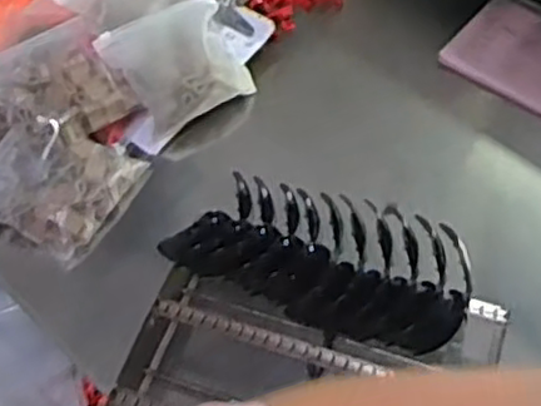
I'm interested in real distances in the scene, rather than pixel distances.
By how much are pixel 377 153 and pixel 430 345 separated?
24.9 centimetres

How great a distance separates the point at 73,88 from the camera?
88.2cm

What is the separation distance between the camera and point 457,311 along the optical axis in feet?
2.272

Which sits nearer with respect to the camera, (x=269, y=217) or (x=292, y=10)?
(x=269, y=217)

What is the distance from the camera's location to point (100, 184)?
86.3 centimetres

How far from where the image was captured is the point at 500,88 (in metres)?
0.910

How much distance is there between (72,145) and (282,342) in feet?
1.091

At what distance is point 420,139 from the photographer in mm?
870

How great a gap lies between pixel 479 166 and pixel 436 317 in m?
0.214

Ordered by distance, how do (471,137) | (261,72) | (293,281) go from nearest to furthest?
(293,281) < (471,137) < (261,72)

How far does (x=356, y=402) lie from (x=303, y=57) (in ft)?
1.767

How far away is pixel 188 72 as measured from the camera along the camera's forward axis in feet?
2.945

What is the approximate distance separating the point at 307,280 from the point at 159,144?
285mm

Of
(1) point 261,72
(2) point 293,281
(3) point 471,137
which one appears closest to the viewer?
(2) point 293,281

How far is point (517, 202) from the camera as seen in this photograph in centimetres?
81.7

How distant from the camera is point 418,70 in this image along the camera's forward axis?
0.937 metres

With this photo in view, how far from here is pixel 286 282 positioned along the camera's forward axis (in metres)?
0.727

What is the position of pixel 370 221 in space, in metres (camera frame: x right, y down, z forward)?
(0.091, 0.016, 0.744)

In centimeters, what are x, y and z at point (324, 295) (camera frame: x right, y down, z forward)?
(4.7, 7.8, 70.0)

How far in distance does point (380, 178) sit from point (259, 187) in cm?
13.1

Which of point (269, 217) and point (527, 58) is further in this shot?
point (527, 58)

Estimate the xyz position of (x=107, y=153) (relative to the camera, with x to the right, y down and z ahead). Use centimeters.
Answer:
(-17.4, -5.3, 88.8)

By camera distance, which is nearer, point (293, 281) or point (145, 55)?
point (293, 281)
